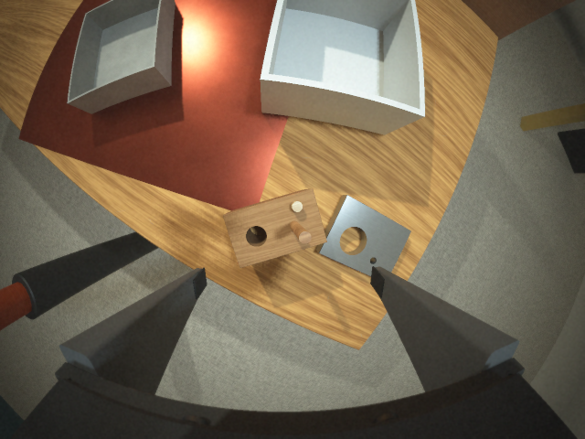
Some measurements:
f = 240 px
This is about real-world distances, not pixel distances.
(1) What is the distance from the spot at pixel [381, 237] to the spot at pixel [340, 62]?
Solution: About 22.7 centimetres.
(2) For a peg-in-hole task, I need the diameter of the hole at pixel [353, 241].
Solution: About 3.4 centimetres.
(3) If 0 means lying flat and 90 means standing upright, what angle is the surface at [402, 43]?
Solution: About 90 deg.
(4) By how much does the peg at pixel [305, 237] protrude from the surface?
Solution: About 6.2 centimetres.
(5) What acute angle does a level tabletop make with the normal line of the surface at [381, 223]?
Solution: About 90 deg.
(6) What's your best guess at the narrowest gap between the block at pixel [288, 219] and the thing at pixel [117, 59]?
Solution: About 18.0 centimetres.
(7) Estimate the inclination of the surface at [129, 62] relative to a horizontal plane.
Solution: About 0 deg.
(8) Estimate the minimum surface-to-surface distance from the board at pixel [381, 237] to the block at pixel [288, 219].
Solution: About 1.1 centimetres.
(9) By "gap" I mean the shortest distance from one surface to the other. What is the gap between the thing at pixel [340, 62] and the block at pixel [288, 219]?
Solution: About 8.5 centimetres.
